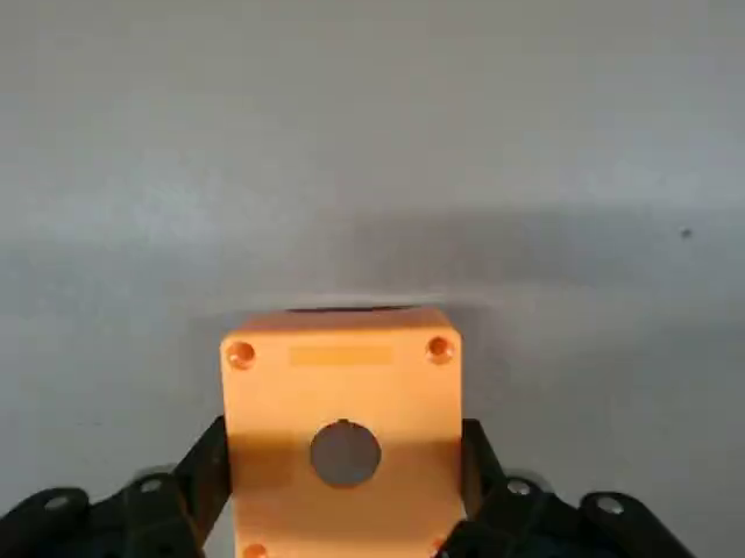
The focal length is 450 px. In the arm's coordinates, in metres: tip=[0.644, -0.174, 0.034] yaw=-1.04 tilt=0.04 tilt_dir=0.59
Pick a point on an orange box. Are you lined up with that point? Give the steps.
Orange box: pixel (345, 395)
Going straight down, the gripper lands at: (350, 431)
Offset right in the image ≈ 0.000 m
Offset up in the image ≈ 0.021 m
Image right, in the arm's axes = (cos(yaw), sin(yaw)) = (cos(-1.04), sin(-1.04)) = (0.506, -0.862)
Image up, in the arm's axes = (-sin(yaw), cos(yaw)) = (0.862, 0.506)
Move = offset right × image right + offset up × image up = 0.000 × (0.506, -0.862) + 0.021 × (0.862, 0.506) = (0.018, 0.011) m
Target = tip + move = (0.644, -0.174) + (0.018, 0.011) = (0.662, -0.163) m
Length of the move = √(0.018² + 0.011²) = 0.021 m
Lined up (within 0.02 m)? 0.021 ≥ 0.02, so no
